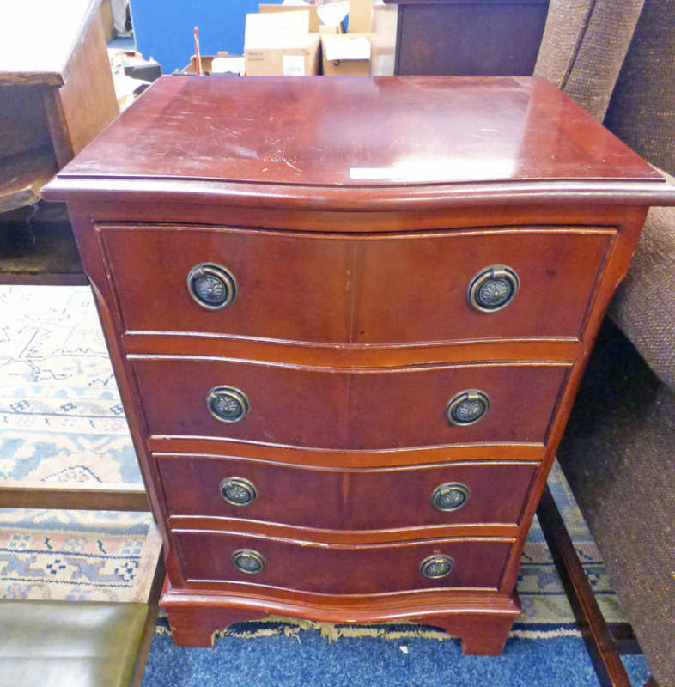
the serpentine drawer front near (356, 281) measured length (centimeters): 37.8
the brass ring pull handle near (493, 288) breadth (centimeters): 4.3
the serpentine drawer front near (356, 281) depth (from camera) (centimeters): 67.8
